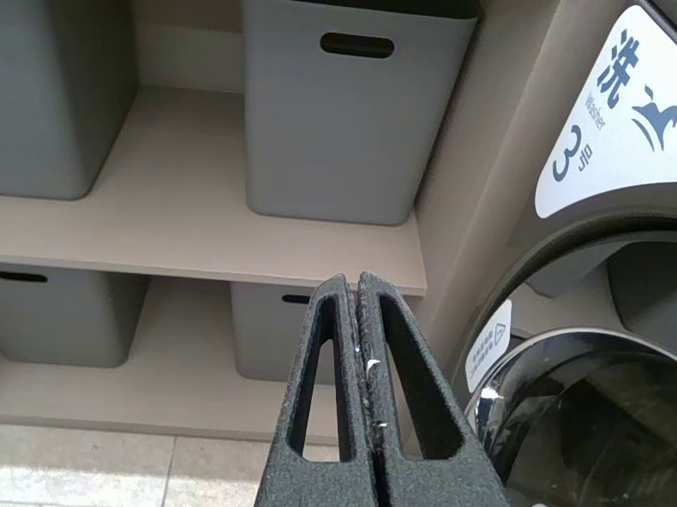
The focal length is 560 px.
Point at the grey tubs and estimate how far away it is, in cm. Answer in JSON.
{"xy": [350, 110], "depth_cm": 64.5}
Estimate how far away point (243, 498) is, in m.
0.957
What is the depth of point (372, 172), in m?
0.715
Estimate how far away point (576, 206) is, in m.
0.374
